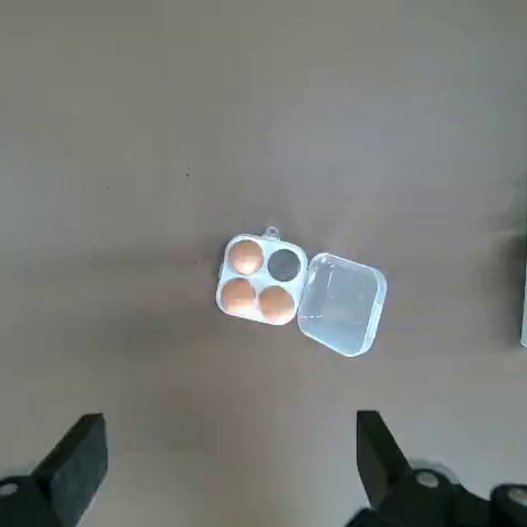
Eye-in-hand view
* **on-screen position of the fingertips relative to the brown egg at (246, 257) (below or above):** below
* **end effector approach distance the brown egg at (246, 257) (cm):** 35.7
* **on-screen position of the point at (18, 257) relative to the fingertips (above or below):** above
